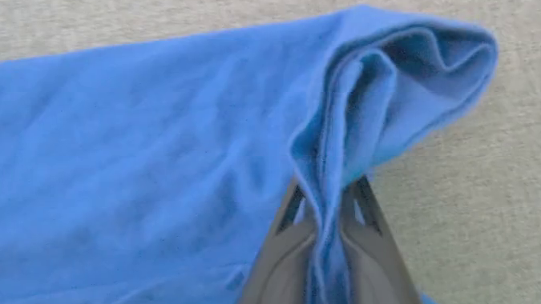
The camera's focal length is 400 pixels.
At what distance from the camera does the spot at x=123, y=110 appear?
1. 16.4 centimetres
2. 9.3 centimetres
1

camera to the spot at x=211, y=165 distance pls
1. 33.0 centimetres
2. 151.7 centimetres
3. 70.8 centimetres
4. 15.4 centimetres
4

Quick sanity check: the spot at x=88, y=302 more than 10 centimetres out from the camera?
1. Yes
2. No
1

Tell me the distance from the viewpoint to the spot at x=10, y=271.
1. 9.2 centimetres
2. 15.6 centimetres
2

